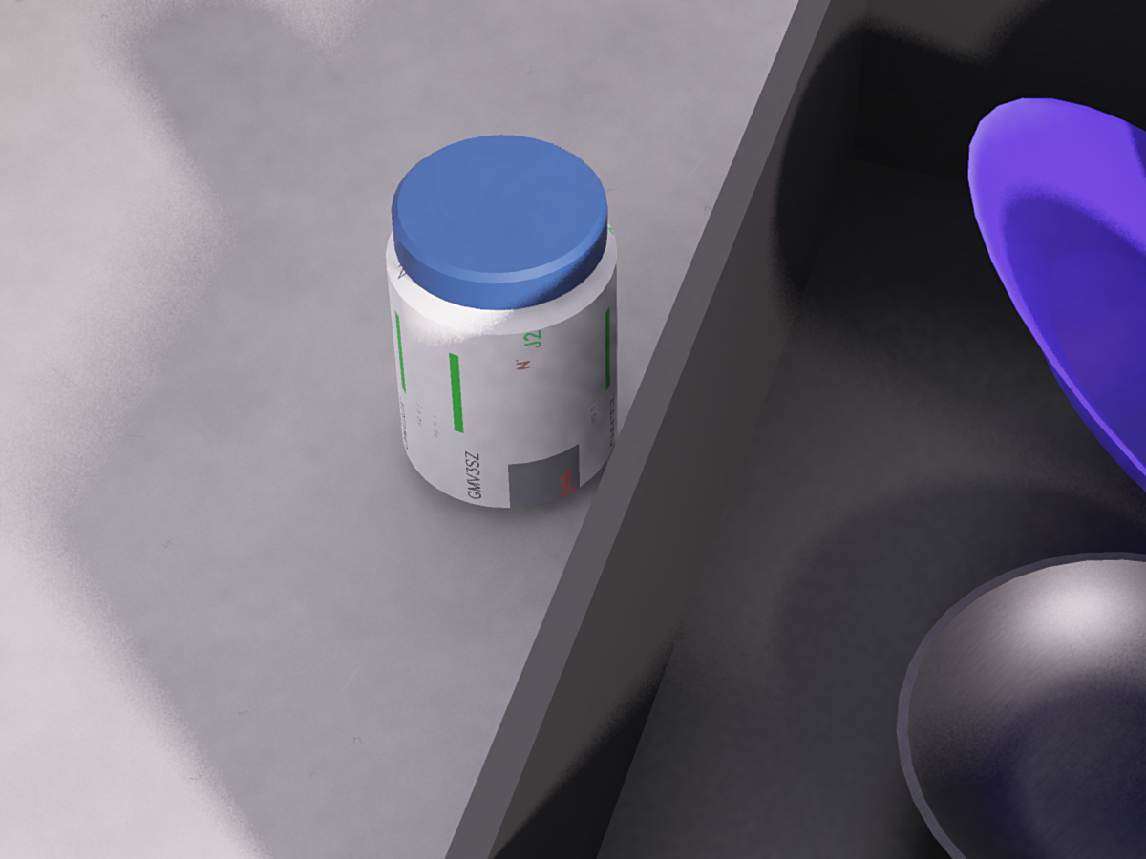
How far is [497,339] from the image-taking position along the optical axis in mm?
729

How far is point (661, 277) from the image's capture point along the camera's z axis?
859mm

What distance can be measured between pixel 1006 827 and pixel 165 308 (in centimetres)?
33.2

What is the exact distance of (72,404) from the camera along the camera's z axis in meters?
0.824

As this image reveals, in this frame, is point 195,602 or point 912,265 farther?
point 912,265

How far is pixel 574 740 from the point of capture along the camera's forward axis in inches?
24.94

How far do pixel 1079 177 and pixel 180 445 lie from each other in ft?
0.958

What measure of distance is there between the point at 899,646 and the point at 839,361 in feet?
0.383

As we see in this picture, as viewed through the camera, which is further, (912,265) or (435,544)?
(912,265)

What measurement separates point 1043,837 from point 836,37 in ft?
0.843

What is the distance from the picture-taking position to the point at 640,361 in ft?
2.734

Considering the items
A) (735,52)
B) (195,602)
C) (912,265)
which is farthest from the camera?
(735,52)

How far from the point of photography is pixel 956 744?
0.712m

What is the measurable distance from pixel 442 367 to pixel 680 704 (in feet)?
0.393

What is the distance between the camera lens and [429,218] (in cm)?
73.1

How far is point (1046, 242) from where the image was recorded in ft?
2.354

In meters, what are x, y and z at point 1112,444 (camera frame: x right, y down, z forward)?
(0.139, 0.004, 0.657)

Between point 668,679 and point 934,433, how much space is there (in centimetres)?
12.9

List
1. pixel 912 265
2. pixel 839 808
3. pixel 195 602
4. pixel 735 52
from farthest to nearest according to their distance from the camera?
pixel 735 52, pixel 912 265, pixel 195 602, pixel 839 808

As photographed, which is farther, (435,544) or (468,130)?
(468,130)

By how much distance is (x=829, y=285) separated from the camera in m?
0.851

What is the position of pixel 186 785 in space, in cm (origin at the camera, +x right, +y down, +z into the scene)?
(-11.0, 10.1, 72.4)

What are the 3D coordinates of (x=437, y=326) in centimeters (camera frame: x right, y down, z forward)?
(-3.9, -2.9, 73.2)
